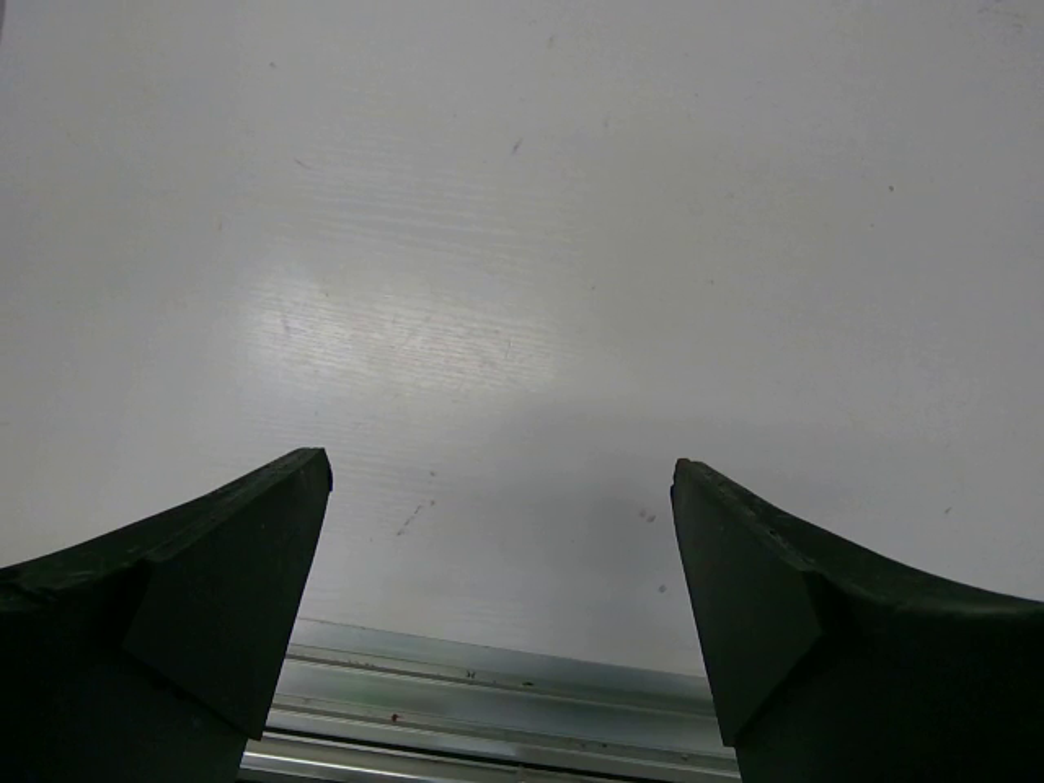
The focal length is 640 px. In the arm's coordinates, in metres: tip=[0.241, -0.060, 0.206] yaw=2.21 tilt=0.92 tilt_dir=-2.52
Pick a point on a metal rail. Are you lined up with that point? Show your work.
Metal rail: at (490, 692)
Where the gripper would land if it went straight down: (503, 442)
Offset right in the image: about -0.006 m
Offset up in the image: about -0.141 m
Image right, in the arm's axes = (cos(yaw), sin(yaw)) = (cos(2.21), sin(2.21)) = (-0.597, 0.803)
Image up, in the arm's axes = (-sin(yaw), cos(yaw)) = (-0.803, -0.597)
Move = offset right * image right + offset up * image up = -0.006 * (-0.597, 0.803) + (-0.141) * (-0.803, -0.597) = (0.117, 0.079) m
Target = tip + move = (0.241, -0.060) + (0.117, 0.079) = (0.358, 0.019) m
Distance to move = sqrt(0.117^2 + 0.079^2) = 0.141 m
Lined up (within 0.02 m)? 0.141 >= 0.02, so no
